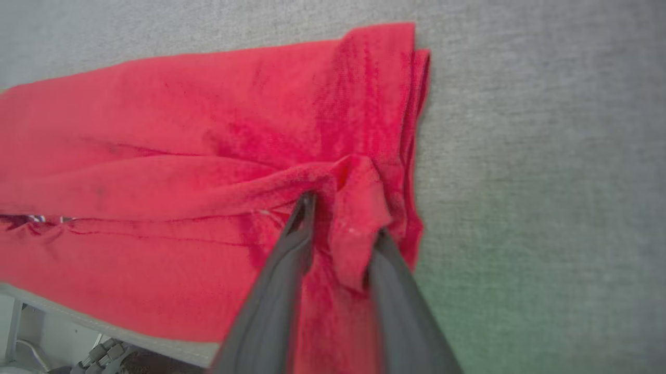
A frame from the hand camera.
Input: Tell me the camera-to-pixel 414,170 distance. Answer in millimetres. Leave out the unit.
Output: 93
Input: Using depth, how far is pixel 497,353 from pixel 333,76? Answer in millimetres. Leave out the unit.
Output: 114
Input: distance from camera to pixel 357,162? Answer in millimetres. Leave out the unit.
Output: 93
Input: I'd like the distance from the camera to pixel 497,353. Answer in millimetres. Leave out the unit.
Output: 83
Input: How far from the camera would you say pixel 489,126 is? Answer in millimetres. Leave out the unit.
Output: 86
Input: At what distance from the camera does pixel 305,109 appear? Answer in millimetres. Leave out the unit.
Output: 98
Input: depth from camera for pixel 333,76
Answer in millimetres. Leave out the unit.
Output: 95
